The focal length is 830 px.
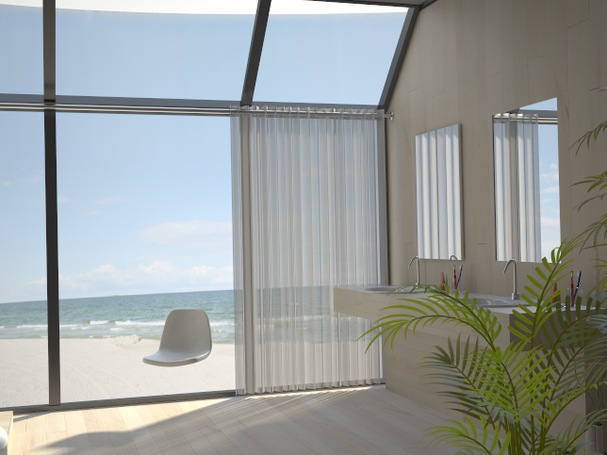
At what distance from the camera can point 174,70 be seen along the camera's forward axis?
1614cm

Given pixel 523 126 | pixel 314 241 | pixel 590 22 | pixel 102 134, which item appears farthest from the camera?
pixel 102 134

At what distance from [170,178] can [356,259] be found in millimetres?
10321

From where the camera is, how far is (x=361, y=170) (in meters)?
6.31

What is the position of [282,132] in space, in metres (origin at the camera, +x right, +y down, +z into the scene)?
(-0.15, -0.69, 6.09)

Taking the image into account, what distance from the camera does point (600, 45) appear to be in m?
3.98

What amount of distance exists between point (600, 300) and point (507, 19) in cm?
256

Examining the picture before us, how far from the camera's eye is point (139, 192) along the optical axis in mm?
15981

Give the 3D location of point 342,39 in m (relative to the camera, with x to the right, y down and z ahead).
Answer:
(0.77, -3.71, 16.40)

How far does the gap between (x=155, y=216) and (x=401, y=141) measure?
10461 mm

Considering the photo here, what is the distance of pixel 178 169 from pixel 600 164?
41.8 feet

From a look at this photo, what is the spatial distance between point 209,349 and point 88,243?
10.8 metres

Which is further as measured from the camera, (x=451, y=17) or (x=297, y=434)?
(x=451, y=17)

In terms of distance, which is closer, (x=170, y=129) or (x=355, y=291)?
(x=355, y=291)

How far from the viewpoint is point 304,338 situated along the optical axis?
6153 millimetres

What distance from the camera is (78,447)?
4.65 metres

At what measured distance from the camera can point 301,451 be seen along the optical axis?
446 cm

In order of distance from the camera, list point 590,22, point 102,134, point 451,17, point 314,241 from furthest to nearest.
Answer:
point 102,134, point 314,241, point 451,17, point 590,22

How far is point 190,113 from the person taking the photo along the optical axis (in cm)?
599

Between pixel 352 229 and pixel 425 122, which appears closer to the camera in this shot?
pixel 425 122

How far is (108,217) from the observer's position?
15842 millimetres

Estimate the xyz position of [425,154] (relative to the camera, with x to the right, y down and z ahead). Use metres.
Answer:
(0.84, -0.51, 5.76)

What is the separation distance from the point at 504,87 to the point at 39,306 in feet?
40.9
